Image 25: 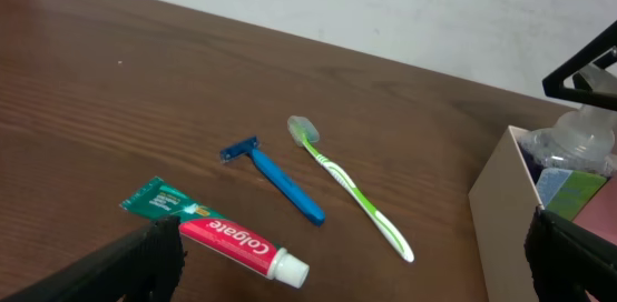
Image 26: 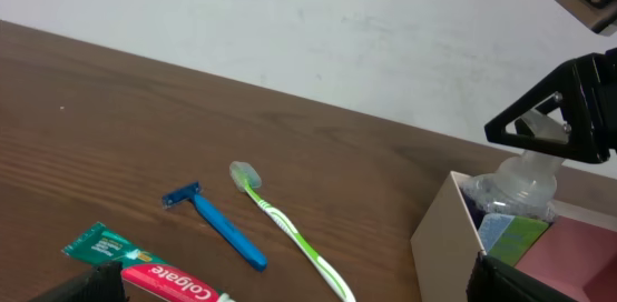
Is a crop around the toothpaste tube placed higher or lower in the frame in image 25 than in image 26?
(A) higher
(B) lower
(A) higher
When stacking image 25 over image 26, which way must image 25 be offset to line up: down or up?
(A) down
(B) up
(A) down
